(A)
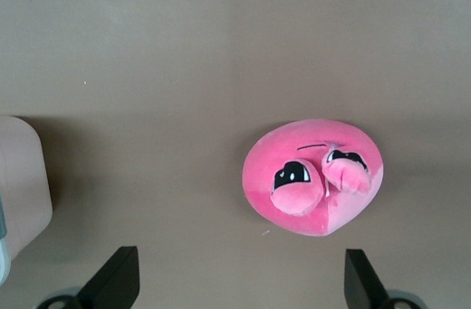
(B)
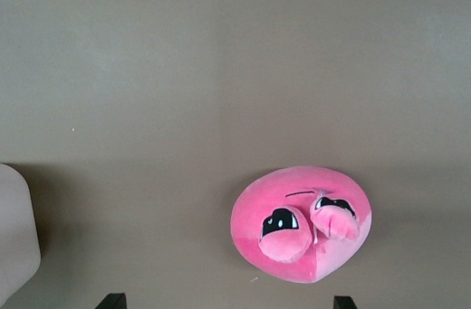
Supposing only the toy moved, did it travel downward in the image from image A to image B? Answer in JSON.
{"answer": "yes"}

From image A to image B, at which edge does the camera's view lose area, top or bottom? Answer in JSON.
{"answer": "bottom"}

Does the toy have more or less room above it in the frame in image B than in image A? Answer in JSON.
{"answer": "more"}

